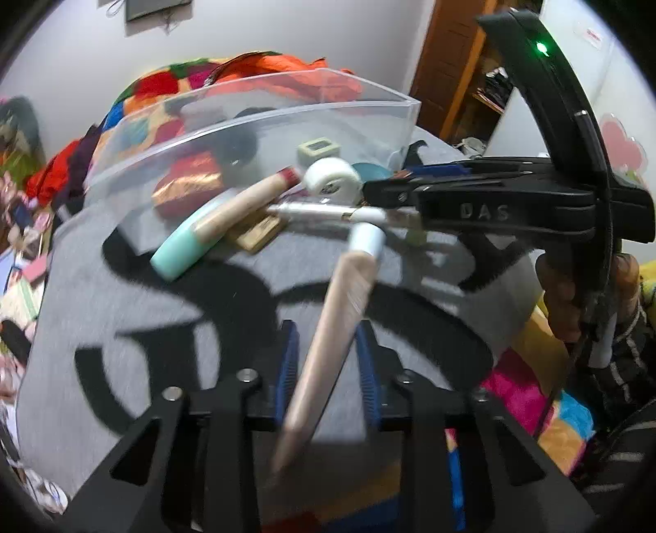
> What's the z-distance of the spot at (490, 85) from the camera?
937 mm.
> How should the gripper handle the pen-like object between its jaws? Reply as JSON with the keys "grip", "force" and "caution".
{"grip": "close both jaws evenly on the sides of the barrel", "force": "gentle but firm", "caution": "avoid pulling on the cap, as it may come off"}
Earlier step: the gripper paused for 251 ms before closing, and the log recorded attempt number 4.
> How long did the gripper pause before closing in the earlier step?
The gripper paused for 251 ms before closing.
> Depth to the white cap seen at (367, 239), please.
137 mm.
> what is distance between the spot at (375, 283) and the white cap seen at (367, 239)
28 mm.
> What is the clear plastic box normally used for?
It is normally used for storing small items and keeping them together.
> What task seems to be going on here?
A gripper seems to be picking up a pen-like object, perhaps to put it in the clear box.
